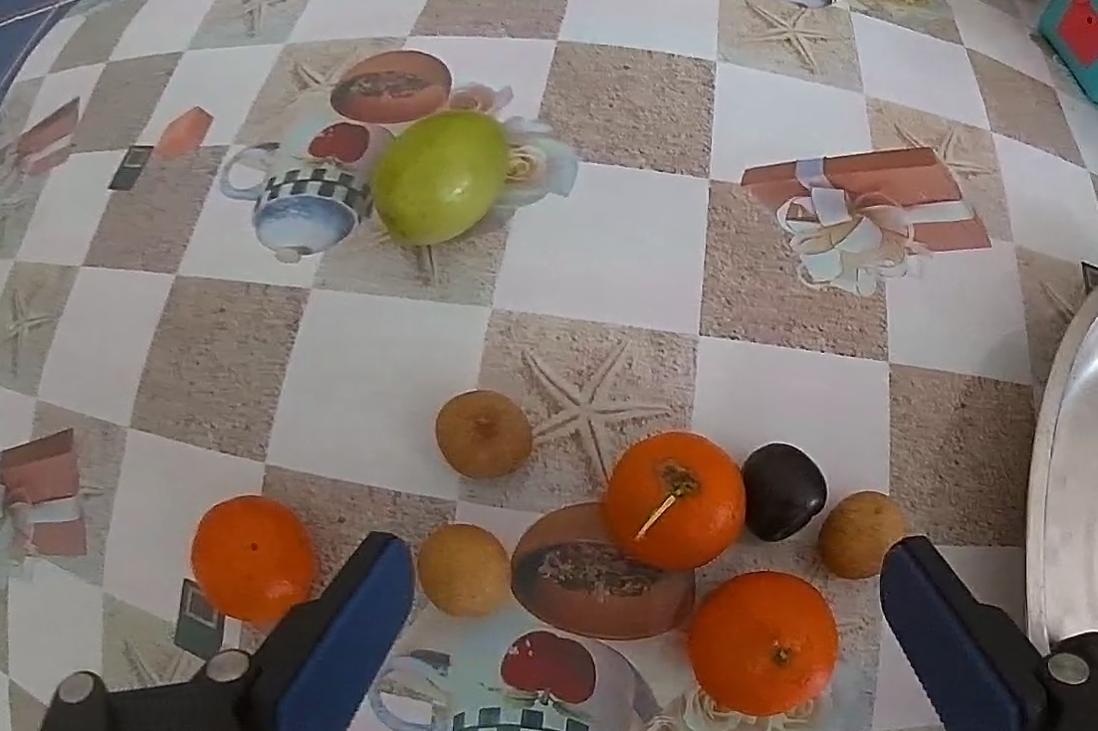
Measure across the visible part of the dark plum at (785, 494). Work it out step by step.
True span ~ 2.6 cm
Opposite edges: (782, 443), (788, 537)
Span in pixels = sqrt((788 - 782)**2 + (537 - 443)**2) = 94 px
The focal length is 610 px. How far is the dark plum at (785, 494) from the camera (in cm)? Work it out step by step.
Distance = focal length * true span / span in pixels = 610 * 2.6 / 94 = 16.9 cm
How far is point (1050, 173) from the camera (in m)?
0.23
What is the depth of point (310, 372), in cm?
17.7
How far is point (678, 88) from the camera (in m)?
0.22
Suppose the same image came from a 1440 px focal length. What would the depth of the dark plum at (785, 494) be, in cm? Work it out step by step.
Distance = focal length * true span / span in pixels = 1440 * 2.6 / 94 = 39.8 cm
